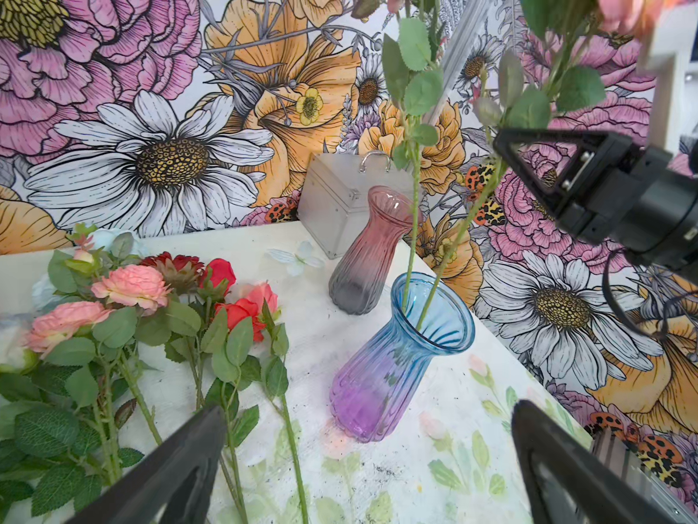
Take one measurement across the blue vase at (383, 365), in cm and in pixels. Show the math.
True span ~ 22.8 cm
Edge pixels: (335, 419), (452, 291)
Apparent span = sqrt((452 - 335)**2 + (419 - 291)**2) = 173 px
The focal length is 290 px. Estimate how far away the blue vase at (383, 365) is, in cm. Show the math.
Distance = focal length * true span / apparent span = 290 * 22.8 / 173 = 38.2 cm
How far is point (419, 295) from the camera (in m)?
0.350
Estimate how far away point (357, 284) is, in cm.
53.3
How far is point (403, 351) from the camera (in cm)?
31.8
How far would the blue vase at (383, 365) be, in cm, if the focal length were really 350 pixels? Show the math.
Distance = focal length * true span / apparent span = 350 * 22.8 / 173 = 46.1 cm
